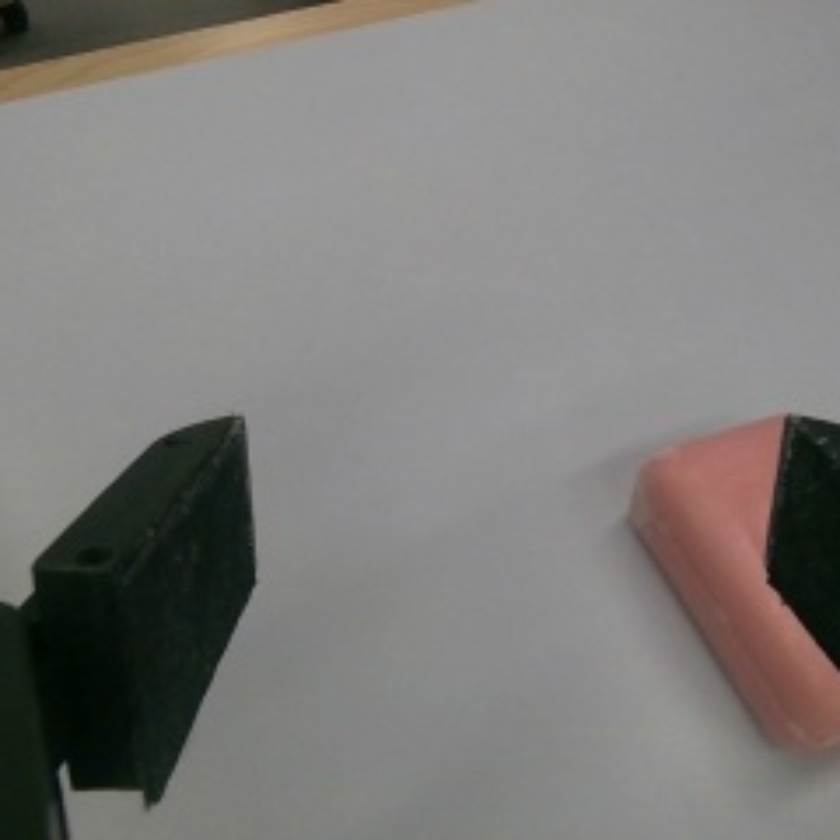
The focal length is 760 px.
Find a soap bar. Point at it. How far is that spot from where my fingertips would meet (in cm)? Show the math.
Where the fingertips would meet: at (495, 470), depth ≈ 11.4 cm
Soap bar: at (736, 586), depth ≈ 17.8 cm
Forward = object depth - fingertip depth = 17.8 - 11.4 = 6.4 cm
Right of the fingertips ≈ 6.2 cm
Down from the fingertips ≈ 3.1 cm
Straight-line distance = √(forward² + right² + down²) = √(6.4² + 6.2² + 3.1²) = 9.4 cm
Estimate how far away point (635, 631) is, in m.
0.197
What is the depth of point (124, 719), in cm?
6.9
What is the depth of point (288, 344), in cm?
25.2
